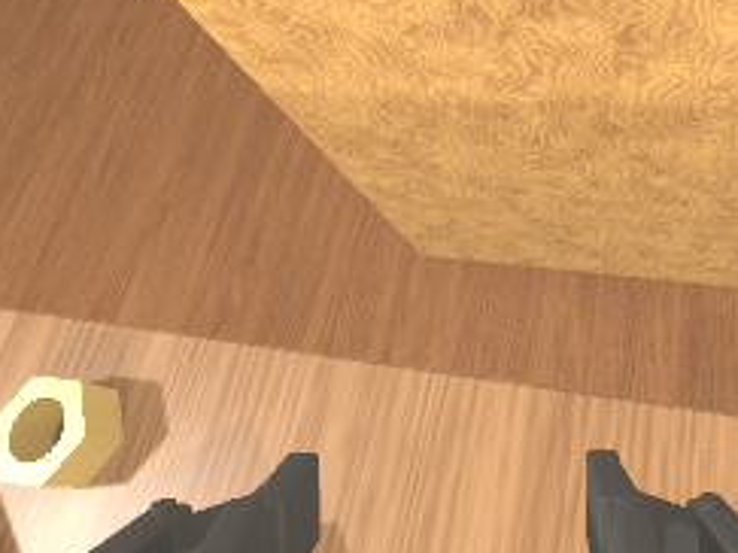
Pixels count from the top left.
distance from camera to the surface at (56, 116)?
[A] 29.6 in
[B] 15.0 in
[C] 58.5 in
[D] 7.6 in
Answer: [C]
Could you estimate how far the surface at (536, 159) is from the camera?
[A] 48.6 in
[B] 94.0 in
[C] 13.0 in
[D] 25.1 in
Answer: [D]
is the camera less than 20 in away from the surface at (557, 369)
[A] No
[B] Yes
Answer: [A]
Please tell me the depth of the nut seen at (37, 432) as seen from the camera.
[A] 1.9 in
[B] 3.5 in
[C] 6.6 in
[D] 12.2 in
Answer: [D]
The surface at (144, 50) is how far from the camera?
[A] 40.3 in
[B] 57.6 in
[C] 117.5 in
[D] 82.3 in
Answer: [B]
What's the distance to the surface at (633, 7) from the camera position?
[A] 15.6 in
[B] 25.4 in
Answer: [A]
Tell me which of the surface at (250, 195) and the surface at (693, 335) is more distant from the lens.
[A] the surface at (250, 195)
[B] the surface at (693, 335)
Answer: [A]
